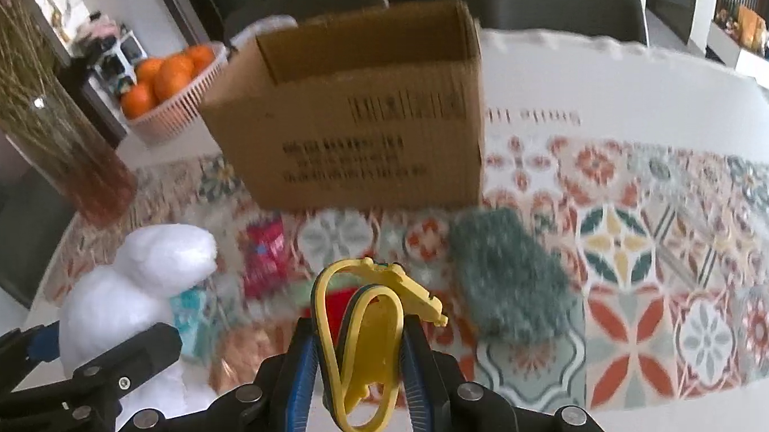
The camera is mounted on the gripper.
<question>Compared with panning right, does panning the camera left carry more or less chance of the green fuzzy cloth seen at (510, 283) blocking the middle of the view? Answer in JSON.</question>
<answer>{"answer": "less"}</answer>
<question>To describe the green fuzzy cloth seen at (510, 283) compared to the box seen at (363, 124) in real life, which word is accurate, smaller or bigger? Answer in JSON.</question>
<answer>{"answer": "smaller"}</answer>
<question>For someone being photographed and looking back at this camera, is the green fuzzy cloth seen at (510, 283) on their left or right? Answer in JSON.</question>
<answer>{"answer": "left"}</answer>
